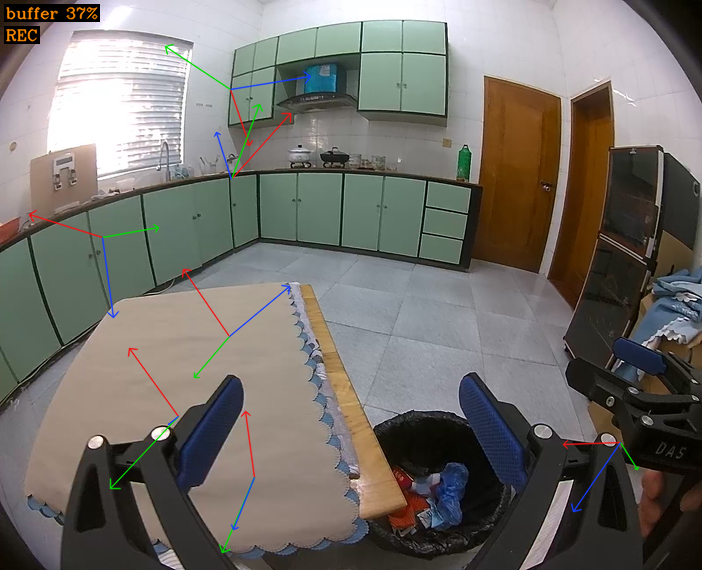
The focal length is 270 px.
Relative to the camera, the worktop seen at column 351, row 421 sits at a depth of 1.1 feet.
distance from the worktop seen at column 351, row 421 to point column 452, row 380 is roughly 2.9 feet
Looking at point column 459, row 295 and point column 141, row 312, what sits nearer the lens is point column 141, row 312.
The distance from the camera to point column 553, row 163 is 6.2 feet.
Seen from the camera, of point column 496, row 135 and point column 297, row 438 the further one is point column 496, row 135.
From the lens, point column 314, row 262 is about 7.3 feet away.
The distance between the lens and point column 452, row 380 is 3.5 feet.
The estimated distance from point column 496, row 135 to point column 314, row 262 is 7.2 feet.
